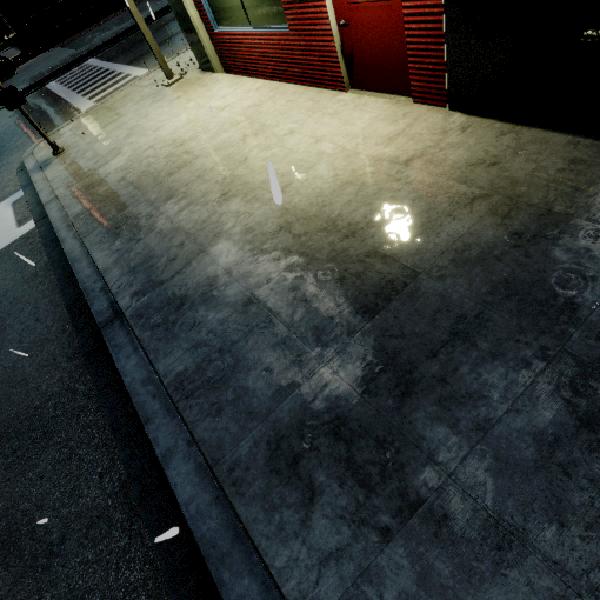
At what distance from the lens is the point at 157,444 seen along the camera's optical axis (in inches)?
131

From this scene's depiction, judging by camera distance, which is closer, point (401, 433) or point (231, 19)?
point (401, 433)

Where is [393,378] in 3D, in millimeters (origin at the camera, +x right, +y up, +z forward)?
(742, -618, 3013)

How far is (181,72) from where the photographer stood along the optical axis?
1088 centimetres

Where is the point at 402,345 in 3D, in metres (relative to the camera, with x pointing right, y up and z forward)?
(0.86, -0.37, 3.16)

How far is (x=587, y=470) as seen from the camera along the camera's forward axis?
2276mm

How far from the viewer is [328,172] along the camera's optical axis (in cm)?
511

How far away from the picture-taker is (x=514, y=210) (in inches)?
144

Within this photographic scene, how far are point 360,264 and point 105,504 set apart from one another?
330cm

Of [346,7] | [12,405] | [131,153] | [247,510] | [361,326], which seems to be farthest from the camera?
[131,153]

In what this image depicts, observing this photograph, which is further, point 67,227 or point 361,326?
point 67,227

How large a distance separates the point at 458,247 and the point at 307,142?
3.26m

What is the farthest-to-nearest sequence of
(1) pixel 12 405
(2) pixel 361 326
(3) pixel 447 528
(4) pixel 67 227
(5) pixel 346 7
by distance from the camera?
1. (4) pixel 67 227
2. (5) pixel 346 7
3. (1) pixel 12 405
4. (2) pixel 361 326
5. (3) pixel 447 528

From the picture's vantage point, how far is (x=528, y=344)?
9.31 feet

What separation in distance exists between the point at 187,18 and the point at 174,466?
10149mm

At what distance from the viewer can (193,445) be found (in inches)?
126

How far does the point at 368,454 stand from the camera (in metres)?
2.72

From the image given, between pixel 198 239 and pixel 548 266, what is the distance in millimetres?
4038

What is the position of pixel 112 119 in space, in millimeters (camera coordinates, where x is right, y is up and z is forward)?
(-5166, 4982, 10192)

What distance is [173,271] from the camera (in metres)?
4.87

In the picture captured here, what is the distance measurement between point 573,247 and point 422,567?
8.99 feet

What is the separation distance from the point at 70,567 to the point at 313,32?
7.82m

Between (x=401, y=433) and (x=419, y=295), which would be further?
(x=419, y=295)
